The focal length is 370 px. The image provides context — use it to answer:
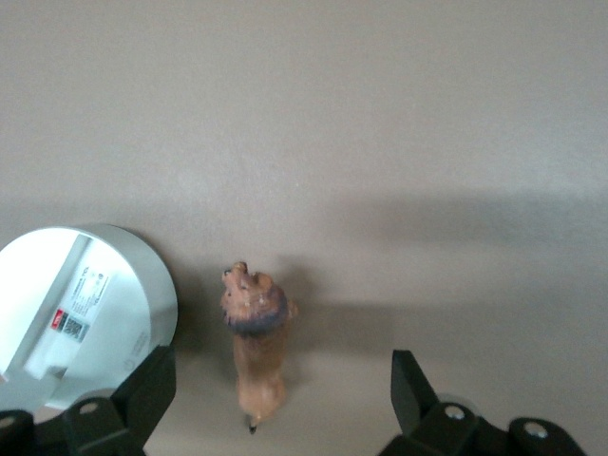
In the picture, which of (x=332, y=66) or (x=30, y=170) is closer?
(x=332, y=66)

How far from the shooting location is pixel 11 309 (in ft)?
0.765

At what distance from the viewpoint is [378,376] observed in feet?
0.814

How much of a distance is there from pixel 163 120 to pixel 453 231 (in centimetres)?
20.5

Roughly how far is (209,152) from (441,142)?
0.151 metres

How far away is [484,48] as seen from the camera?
0.736ft

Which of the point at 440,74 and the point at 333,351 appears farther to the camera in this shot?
the point at 333,351

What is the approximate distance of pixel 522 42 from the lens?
22.2cm

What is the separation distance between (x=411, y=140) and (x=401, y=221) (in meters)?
0.052

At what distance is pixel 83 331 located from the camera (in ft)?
0.779

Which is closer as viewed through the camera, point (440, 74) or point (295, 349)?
point (440, 74)

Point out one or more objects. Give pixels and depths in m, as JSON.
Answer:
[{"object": "white label", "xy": [83, 302], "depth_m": 0.233}, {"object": "lion", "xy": [256, 350], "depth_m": 0.190}, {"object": "white round dish", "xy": [143, 275], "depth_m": 0.228}]

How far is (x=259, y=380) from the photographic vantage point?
20.2cm

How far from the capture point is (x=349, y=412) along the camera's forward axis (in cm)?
25.2

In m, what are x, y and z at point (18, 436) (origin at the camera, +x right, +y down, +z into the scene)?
(-0.074, 0.052, 0.094)

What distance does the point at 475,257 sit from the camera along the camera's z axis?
235mm

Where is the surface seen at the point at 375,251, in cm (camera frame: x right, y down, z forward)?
(4.5, 1.3, 24.1)

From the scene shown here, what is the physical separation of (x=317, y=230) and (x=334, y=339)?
75mm
